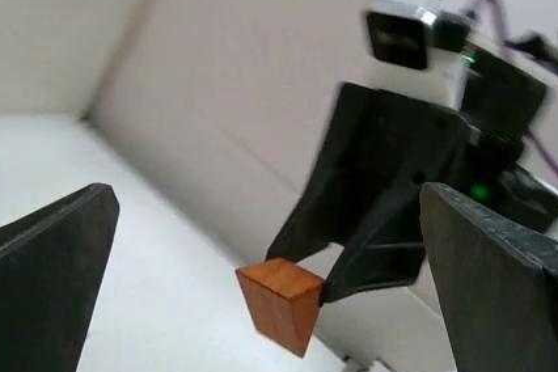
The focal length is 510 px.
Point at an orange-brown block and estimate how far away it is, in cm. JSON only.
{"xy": [279, 290], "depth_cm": 22.9}
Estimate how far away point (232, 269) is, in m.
0.85
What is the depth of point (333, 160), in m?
0.29
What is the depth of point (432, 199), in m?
0.14
